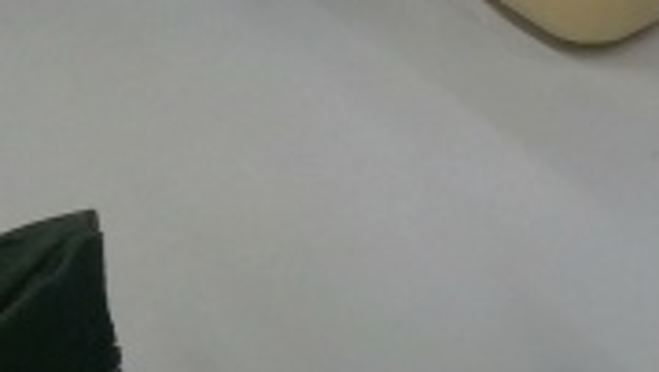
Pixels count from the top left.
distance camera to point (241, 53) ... 26.7 cm
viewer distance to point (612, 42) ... 27.9 cm
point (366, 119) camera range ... 24.7 cm
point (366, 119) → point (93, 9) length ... 10.6 cm
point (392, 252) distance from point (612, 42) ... 12.7 cm
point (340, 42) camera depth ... 27.3 cm
